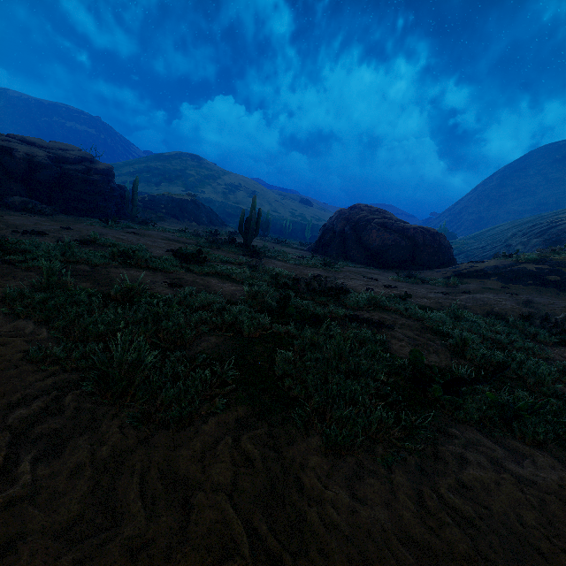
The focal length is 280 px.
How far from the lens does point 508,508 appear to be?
6.16 ft

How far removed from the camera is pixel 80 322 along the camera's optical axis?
3176mm

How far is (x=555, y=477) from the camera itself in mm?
2236

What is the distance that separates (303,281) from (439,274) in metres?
12.1

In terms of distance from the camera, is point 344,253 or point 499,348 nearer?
point 499,348

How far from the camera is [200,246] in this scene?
1353 centimetres

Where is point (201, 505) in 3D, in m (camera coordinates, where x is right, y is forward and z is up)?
(-0.44, 1.53, -1.20)

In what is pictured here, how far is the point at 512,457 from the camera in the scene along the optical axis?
7.93 ft

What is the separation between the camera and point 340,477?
1.89 metres

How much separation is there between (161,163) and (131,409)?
282 feet

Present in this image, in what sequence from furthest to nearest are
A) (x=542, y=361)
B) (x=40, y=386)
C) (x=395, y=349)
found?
1. (x=542, y=361)
2. (x=395, y=349)
3. (x=40, y=386)

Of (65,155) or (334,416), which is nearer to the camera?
(334,416)

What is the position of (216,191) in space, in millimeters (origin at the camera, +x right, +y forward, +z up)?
(-16250, 68875, 22277)

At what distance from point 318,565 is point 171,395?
4.72ft

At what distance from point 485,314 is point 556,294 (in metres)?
6.43

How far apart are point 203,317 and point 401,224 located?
61.8 feet

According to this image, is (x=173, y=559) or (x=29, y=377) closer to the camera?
(x=173, y=559)

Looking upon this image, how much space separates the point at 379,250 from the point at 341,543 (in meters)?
19.7

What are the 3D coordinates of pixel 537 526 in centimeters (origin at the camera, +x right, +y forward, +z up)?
(159, 177, -152)

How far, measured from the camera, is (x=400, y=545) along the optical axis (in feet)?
4.97

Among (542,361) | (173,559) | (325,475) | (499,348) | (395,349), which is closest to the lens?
(173,559)

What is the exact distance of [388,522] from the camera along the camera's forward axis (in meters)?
1.63

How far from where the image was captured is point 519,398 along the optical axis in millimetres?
3510
